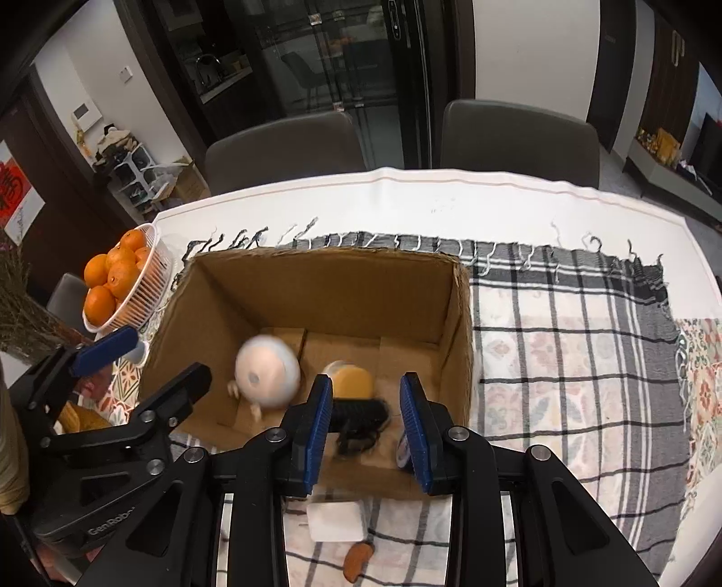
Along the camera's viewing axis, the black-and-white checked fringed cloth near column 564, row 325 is 28 cm out.
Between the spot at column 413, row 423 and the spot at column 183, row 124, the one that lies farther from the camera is the spot at column 183, row 124.
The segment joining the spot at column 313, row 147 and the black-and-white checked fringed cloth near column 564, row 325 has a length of 52 cm.
